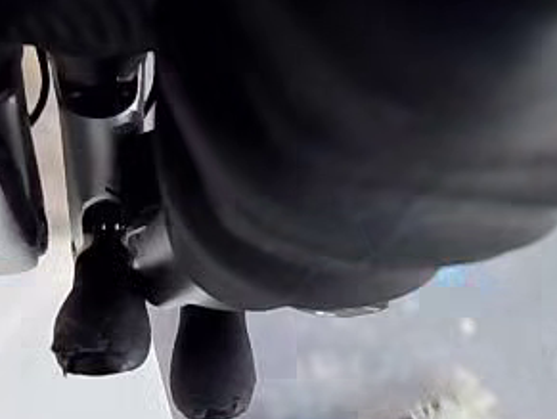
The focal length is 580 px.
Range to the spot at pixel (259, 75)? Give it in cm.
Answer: Close to 5.7 cm.
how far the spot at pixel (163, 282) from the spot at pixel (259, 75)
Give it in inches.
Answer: 2.0 in
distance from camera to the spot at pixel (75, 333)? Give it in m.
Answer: It's roughly 0.091 m from the lens.
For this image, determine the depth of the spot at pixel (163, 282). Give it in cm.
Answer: It's roughly 9.8 cm from the lens.
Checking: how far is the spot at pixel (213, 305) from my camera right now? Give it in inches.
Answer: That's 3.7 in.
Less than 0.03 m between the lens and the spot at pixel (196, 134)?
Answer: No.
